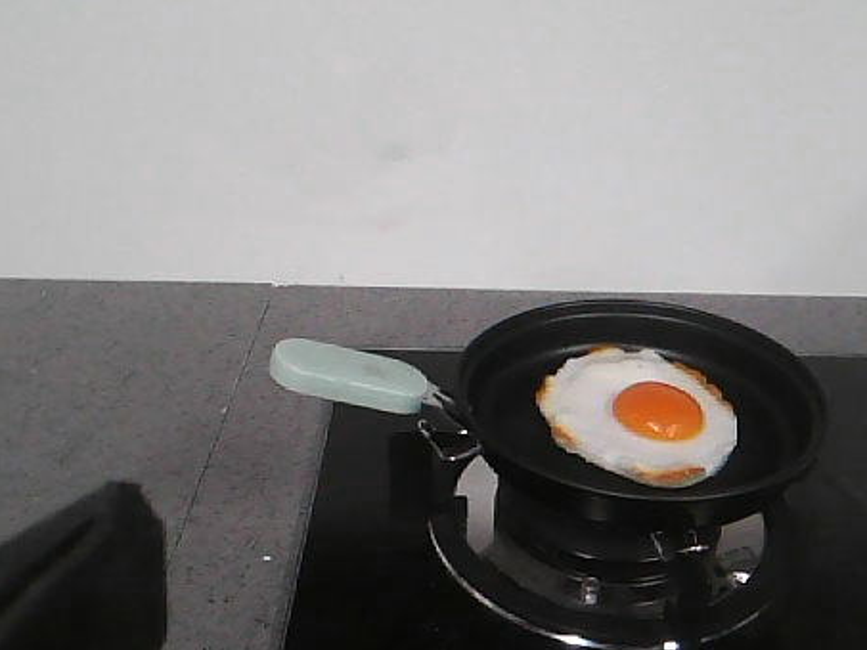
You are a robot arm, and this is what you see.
Prompt: hey which is further back, the frying pan at (774, 392) or the light green handle at (322, 369)
Tell me briefly.
Response: The frying pan.

Prompt: Work out how long the light green handle at (322, 369) is. (Unit: mm) Tell me briefly.
Response: Estimated 64mm.

